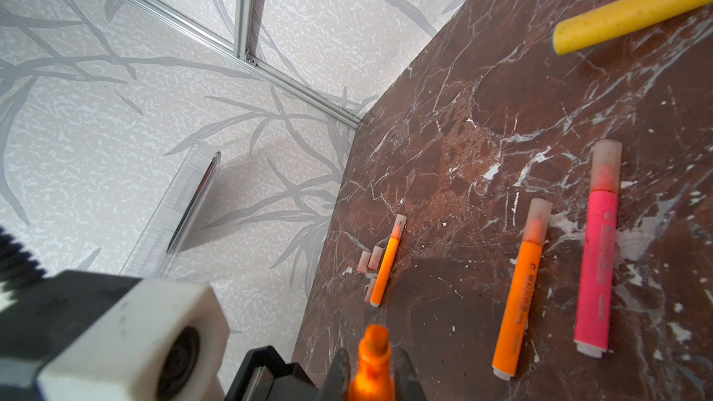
(1) If you had to point to where the pen cap near (606,157) isn't, would you point left or right of centre?
Solution: Left.
(2) If the pen cap near (606,157) were pushed a little toward the right edge of the frame, would it get farther from the centre?
Solution: Yes.
(3) Which side, right or left, should the arm veer to deliberately nudge the pink pen near (593,312)?
Solution: Right.
(4) When packing items in order from the camera's right side to its left side, would the gripper be packed before the pink pen near (593,312)?
Solution: No.
(5) Counting pixel columns from the left edge, does the orange pen near (538,219) come before the middle column?
Solution: No.
